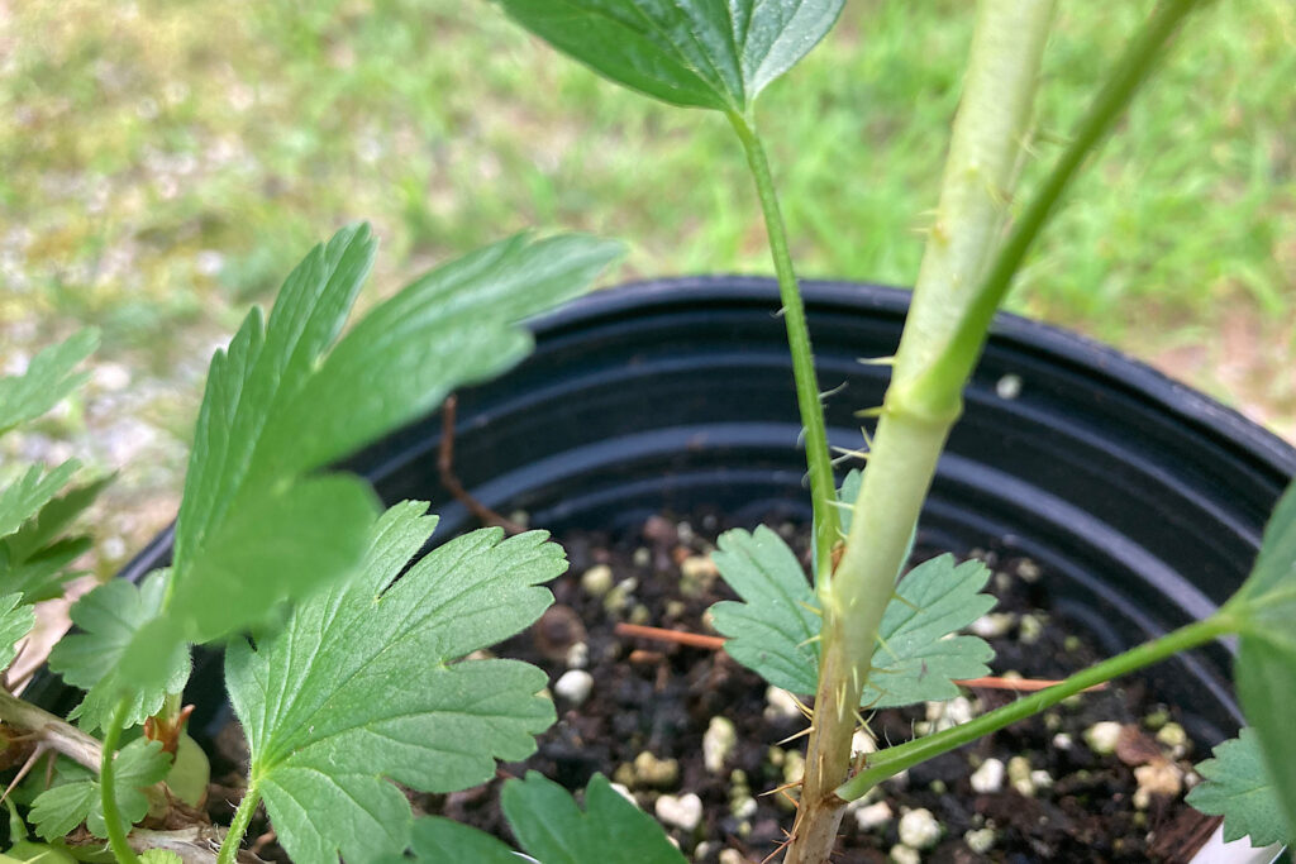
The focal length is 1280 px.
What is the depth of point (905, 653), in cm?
19.3
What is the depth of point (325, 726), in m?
0.167
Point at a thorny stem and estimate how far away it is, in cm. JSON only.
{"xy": [799, 354], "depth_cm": 15.6}
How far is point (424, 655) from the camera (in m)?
0.170
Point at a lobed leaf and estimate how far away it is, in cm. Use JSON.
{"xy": [330, 416], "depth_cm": 12.6}
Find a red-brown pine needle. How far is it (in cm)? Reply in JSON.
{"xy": [719, 643], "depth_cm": 24.7}
